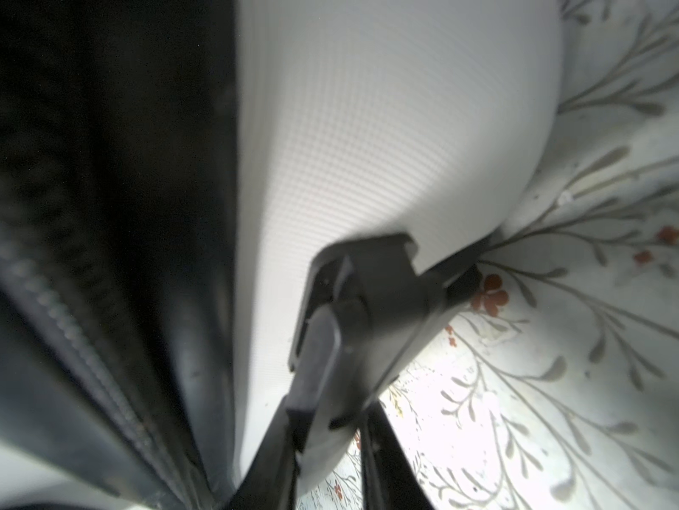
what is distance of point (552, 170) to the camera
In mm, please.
83 mm

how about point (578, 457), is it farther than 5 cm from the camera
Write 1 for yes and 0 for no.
1

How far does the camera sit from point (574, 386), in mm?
85 mm

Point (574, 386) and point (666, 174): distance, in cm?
5.6 cm

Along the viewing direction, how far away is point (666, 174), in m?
0.063 m

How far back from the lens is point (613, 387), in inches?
3.0 in

